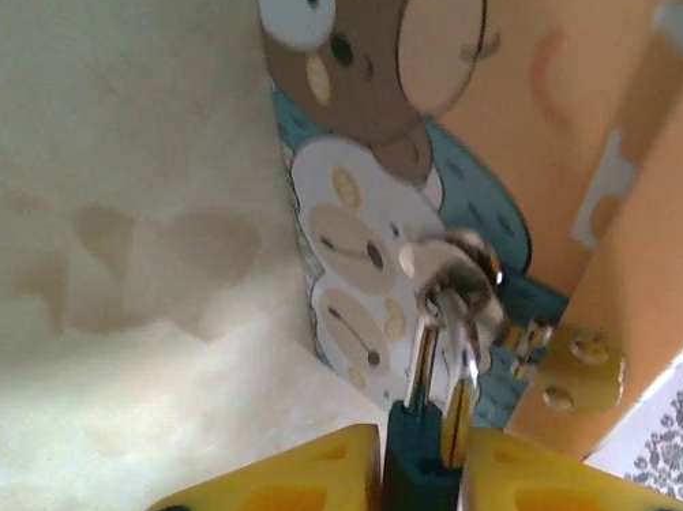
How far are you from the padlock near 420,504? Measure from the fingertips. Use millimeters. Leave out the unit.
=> 19
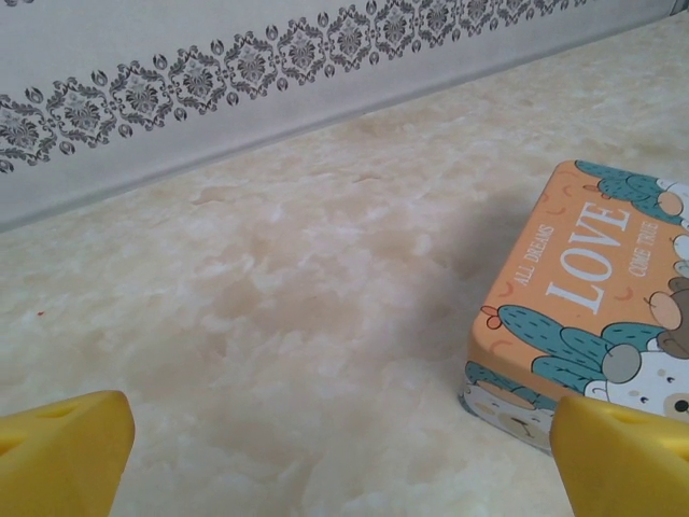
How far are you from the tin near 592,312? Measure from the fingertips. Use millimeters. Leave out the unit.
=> 166
